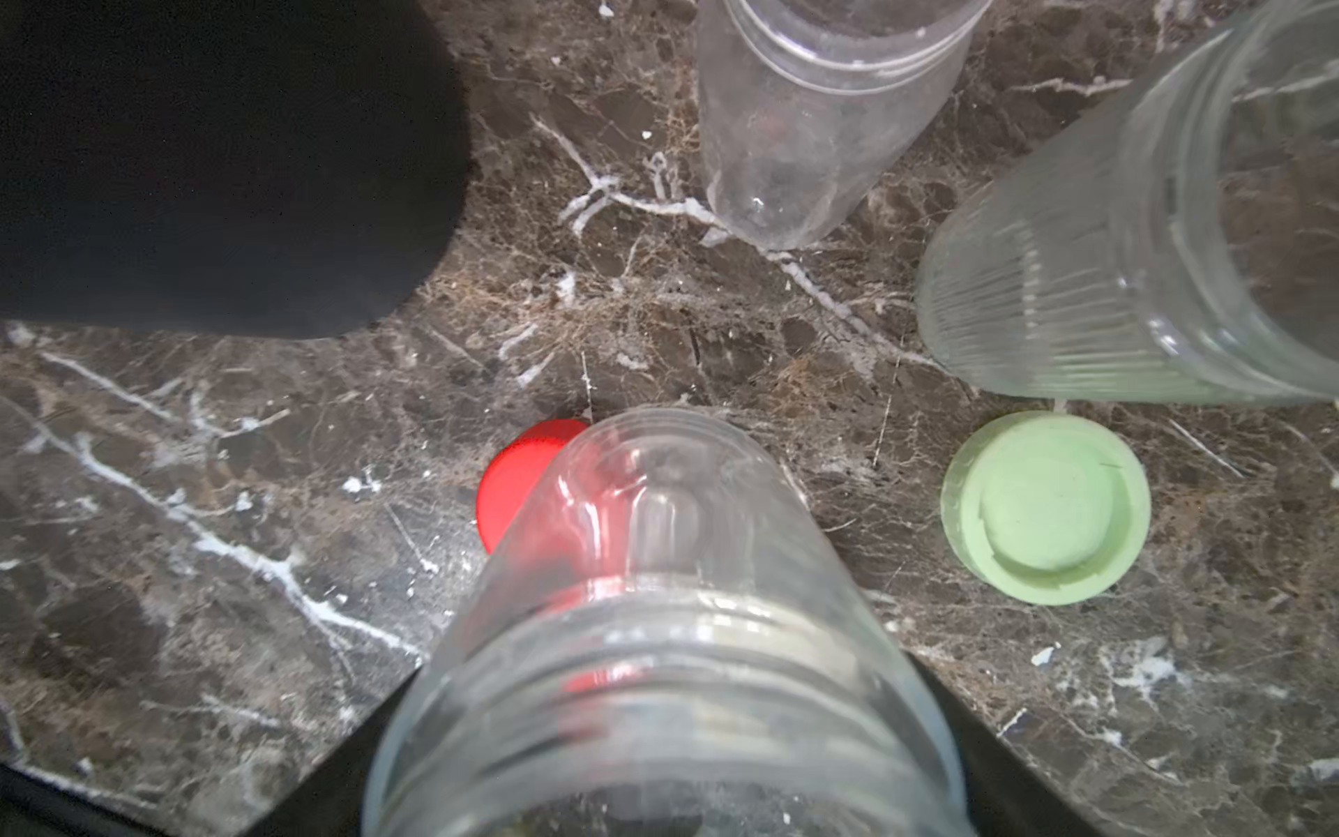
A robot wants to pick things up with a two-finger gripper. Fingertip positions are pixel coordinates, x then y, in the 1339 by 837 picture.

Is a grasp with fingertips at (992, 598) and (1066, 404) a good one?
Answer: Yes

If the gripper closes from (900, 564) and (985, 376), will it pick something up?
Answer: No

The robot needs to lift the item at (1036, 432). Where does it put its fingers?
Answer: [[993, 598], [1068, 405]]

